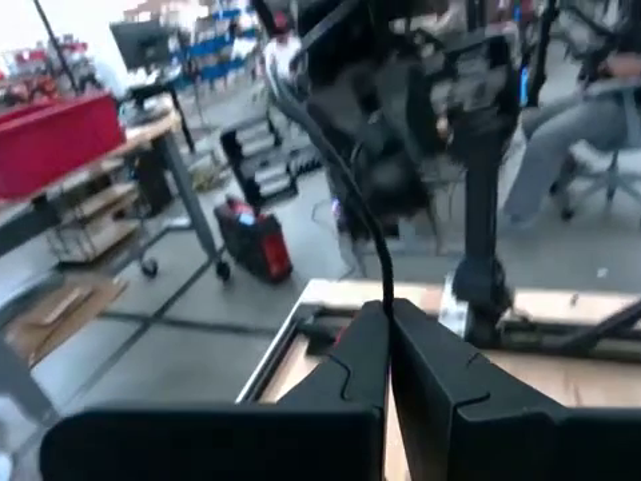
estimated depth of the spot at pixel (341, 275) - 2.39 meters
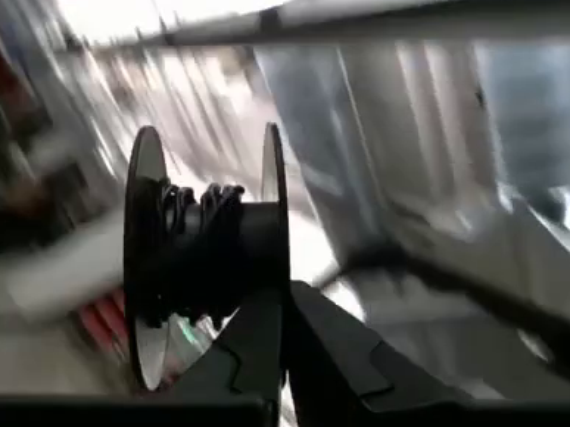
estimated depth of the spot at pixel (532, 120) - 1.49 meters
